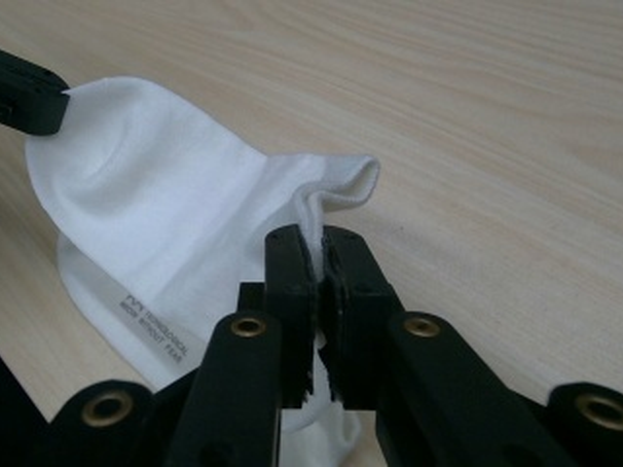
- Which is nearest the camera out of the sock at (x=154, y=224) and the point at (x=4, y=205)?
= sock at (x=154, y=224)
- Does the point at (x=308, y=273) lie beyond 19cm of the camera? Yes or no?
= No
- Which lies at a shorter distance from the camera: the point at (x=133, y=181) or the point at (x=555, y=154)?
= point at (x=133, y=181)
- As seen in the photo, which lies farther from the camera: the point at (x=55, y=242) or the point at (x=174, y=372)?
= point at (x=55, y=242)
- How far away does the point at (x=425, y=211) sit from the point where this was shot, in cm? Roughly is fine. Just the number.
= 20
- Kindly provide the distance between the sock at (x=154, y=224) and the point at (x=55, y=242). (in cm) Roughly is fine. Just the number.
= 8
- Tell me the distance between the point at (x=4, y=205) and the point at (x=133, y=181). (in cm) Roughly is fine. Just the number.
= 11
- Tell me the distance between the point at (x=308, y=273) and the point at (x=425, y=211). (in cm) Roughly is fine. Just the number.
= 13
